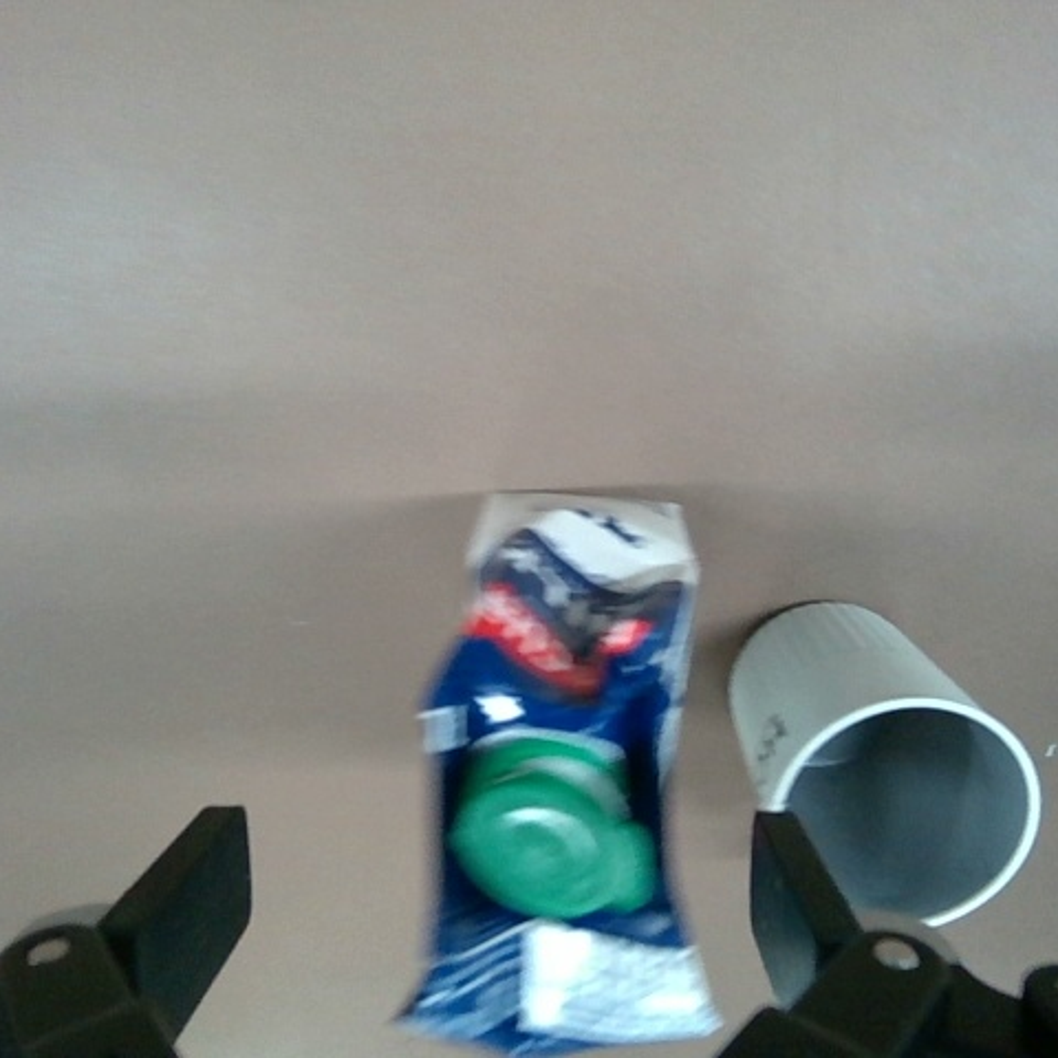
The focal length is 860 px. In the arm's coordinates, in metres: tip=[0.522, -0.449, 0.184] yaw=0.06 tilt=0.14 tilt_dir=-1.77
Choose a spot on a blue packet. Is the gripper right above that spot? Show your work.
Blue packet: pixel (565, 774)
Going straight down, the gripper lands at: (500, 861)
Gap right in the picture ≈ 0.013 m
Gap up in the picture ≈ 0.019 m
Picture right, in the arm's axes = (cos(yaw), sin(yaw)) = (cos(0.06), sin(0.06)) = (0.998, 0.060)
Picture up, in the arm's axes = (-sin(yaw), cos(yaw)) = (-0.060, 0.998)
Move = gap right × picture right + gap up × picture up = 0.013 × (0.998, 0.060) + 0.019 × (-0.060, 0.998) = (0.012, 0.020) m
New position = tip + move = (0.522, -0.449) + (0.012, 0.020) = (0.534, -0.429) m
Length of the move = √(0.012² + 0.020²) = 0.023 m
Lined up (within 0.02 m)? 0.023 ≥ 0.02, so no
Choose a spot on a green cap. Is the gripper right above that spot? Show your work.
Green cap: pixel (552, 825)
Going straight down, the gripper lands at: (500, 861)
Gap right in the picture ≈ 0.011 m
Gap up in the picture ≈ 0.011 m
Picture right, in the arm's axes = (cos(yaw), sin(yaw)) = (cos(0.06), sin(0.06)) = (0.998, 0.060)
Picture up, in the arm's axes = (-sin(yaw), cos(yaw)) = (-0.060, 0.998)
Move = gap right × picture right + gap up × picture up = 0.011 × (0.998, 0.060) + 0.011 × (-0.060, 0.998) = (0.010, 0.012) m
New position = tip + move = (0.522, -0.449) + (0.010, 0.012) = (0.532, -0.437) m
Length of the move = √(0.010² + 0.012²) = 0.016 m
Lined up (within 0.02 m)? 0.016 < 0.02, so yes
